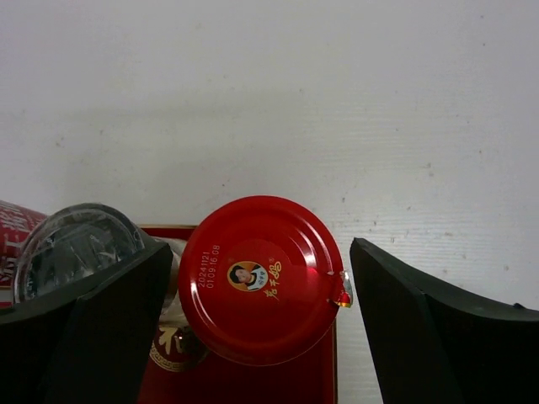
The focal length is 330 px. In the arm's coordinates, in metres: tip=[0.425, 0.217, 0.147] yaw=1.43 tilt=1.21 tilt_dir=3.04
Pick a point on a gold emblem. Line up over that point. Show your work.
Gold emblem: pixel (173, 358)
Going straight down, the gripper lands at: (259, 247)
Gap right in the image ~ -0.085 m
Gap up in the image ~ -0.057 m
Image right, in the arm's axes = (cos(yaw), sin(yaw)) = (cos(1.43), sin(1.43)) = (0.140, 0.990)
Image up, in the arm's axes = (-sin(yaw), cos(yaw)) = (-0.990, 0.140)
Move = gap right * image right + gap up * image up = -0.085 * (0.140, 0.990) + (-0.057) * (-0.990, 0.140) = (0.045, -0.092) m
New position = tip + move = (0.425, 0.217) + (0.045, -0.092) = (0.470, 0.125) m
Distance to move = sqrt(0.045**2 + (-0.092)**2) = 0.102 m
Lined up to begin with (within 0.02 m)? 0.102 >= 0.02, so no
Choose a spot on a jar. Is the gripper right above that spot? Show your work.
Jar: pixel (261, 278)
Going straight down, the gripper lands at: (259, 247)
Gap right in the image ~ 0.003 m
Gap up in the image ~ -0.016 m
Image right, in the arm's axes = (cos(yaw), sin(yaw)) = (cos(1.43), sin(1.43)) = (0.140, 0.990)
Image up, in the arm's axes = (-sin(yaw), cos(yaw)) = (-0.990, 0.140)
Move = gap right * image right + gap up * image up = 0.003 * (0.140, 0.990) + (-0.016) * (-0.990, 0.140) = (0.016, 0.001) m
New position = tip + move = (0.425, 0.217) + (0.016, 0.001) = (0.441, 0.218) m
Distance to move = sqrt(0.016**2 + 0.001**2) = 0.016 m
Lined up (within 0.02 m)? 0.016 < 0.02, so yes
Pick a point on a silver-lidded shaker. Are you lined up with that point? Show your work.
Silver-lidded shaker: pixel (76, 244)
Going straight down, the gripper lands at: (259, 247)
Gap right in the image ~ -0.078 m
Gap up in the image ~ 0.001 m
Image right, in the arm's axes = (cos(yaw), sin(yaw)) = (cos(1.43), sin(1.43)) = (0.140, 0.990)
Image up, in the arm's axes = (-sin(yaw), cos(yaw)) = (-0.990, 0.140)
Move = gap right * image right + gap up * image up = -0.078 * (0.140, 0.990) + 0.001 * (-0.990, 0.140) = (-0.012, -0.077) m
New position = tip + move = (0.425, 0.217) + (-0.012, -0.077) = (0.413, 0.140) m
Distance to move = sqrt((-0.012)**2 + (-0.077)**2) = 0.078 m
Lined up (within 0.02 m)? 0.078 >= 0.02, so no
